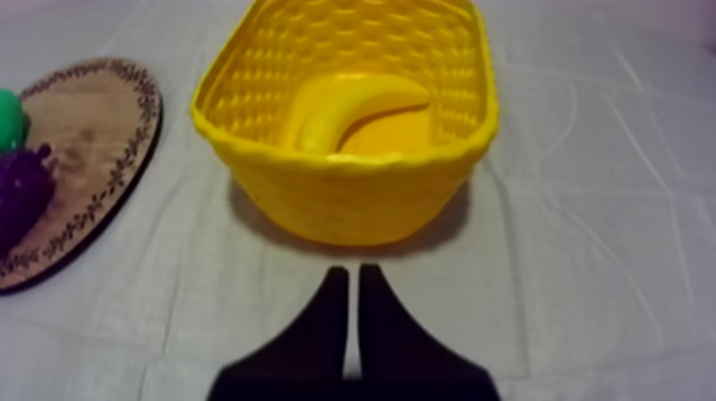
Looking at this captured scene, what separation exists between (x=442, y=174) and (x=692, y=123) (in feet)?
1.412

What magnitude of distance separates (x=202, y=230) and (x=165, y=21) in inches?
14.00

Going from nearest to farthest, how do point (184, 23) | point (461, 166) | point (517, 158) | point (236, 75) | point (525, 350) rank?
1. point (461, 166)
2. point (525, 350)
3. point (236, 75)
4. point (517, 158)
5. point (184, 23)

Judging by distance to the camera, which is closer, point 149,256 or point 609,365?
point 609,365

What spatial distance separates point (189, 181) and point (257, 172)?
0.443 ft

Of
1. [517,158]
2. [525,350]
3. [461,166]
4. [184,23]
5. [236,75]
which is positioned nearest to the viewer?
[461,166]

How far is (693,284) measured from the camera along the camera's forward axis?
0.277 metres

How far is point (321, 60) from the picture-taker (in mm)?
382

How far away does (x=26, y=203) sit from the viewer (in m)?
0.267

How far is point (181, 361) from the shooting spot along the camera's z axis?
0.234 m

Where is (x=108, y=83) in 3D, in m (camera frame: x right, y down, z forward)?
(-0.294, -0.133, 0.384)

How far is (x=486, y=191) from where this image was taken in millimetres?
326

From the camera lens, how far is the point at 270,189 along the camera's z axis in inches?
9.11

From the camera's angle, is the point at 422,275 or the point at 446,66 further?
the point at 446,66

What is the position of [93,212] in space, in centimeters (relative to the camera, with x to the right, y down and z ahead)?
(-22.7, 0.9, 28.5)

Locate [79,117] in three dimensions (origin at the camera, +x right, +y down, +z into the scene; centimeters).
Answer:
(-31.5, -9.1, 36.2)

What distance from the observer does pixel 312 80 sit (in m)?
0.388

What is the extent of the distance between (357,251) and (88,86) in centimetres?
37.1

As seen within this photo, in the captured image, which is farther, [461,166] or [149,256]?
[149,256]

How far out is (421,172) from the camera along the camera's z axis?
0.700 feet

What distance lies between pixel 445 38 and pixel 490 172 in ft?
0.408

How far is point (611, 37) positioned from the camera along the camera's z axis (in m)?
0.511

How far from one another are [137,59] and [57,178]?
0.612 ft
